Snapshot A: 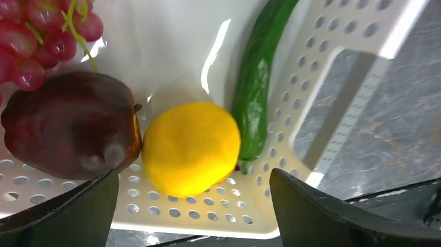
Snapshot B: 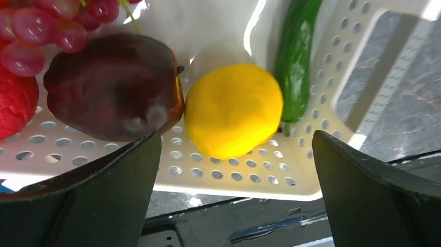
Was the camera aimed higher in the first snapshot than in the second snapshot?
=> yes
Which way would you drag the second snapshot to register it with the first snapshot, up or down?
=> down
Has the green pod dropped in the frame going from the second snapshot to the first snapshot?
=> yes
